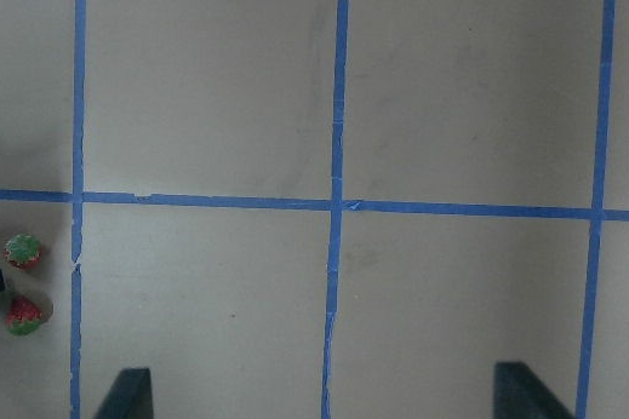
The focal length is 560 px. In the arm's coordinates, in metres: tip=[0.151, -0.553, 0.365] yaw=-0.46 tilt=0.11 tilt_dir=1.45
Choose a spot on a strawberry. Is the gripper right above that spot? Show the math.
Strawberry: pixel (23, 319)
Where the gripper would land: (309, 237)
Gap right in the picture ≈ -0.265 m
Gap up in the picture ≈ -0.067 m
Picture right, in the arm's axes = (cos(yaw), sin(yaw)) = (cos(-0.46), sin(-0.46)) = (0.896, -0.444)
Picture up, in the arm's axes = (-sin(yaw), cos(yaw)) = (0.444, 0.896)
Move = gap right · picture right + gap up · picture up = -0.265 · (0.896, -0.444) + (-0.067) · (0.444, 0.896) = (-0.267, 0.058) m
New position = tip + move = (0.151, -0.553) + (-0.267, 0.058) = (-0.116, -0.495) m
Distance to move = √((-0.267)² + 0.058²) = 0.273 m
Lined up (within 0.02 m)? 0.273 ≥ 0.02, so no
